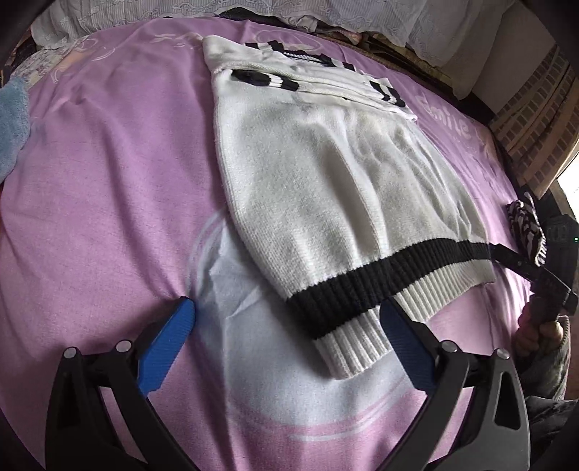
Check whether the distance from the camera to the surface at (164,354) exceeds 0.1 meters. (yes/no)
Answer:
No.
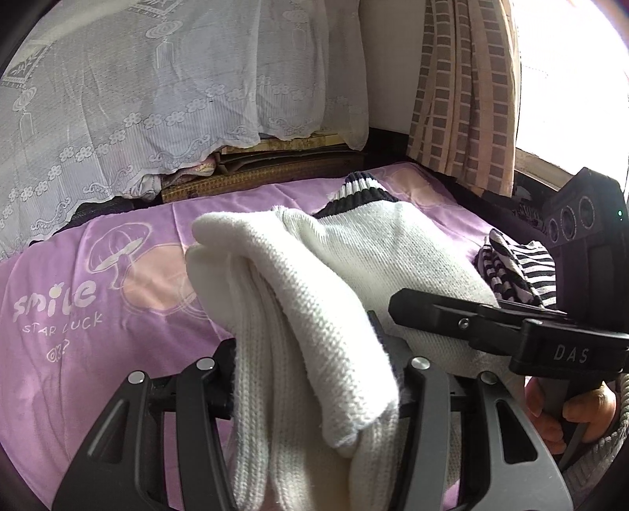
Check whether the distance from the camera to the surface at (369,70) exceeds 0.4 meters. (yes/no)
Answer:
Yes.
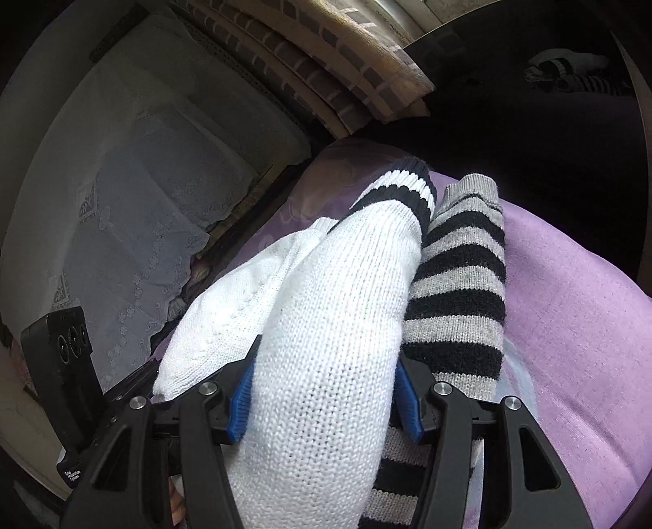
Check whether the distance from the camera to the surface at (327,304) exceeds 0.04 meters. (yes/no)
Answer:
Yes.
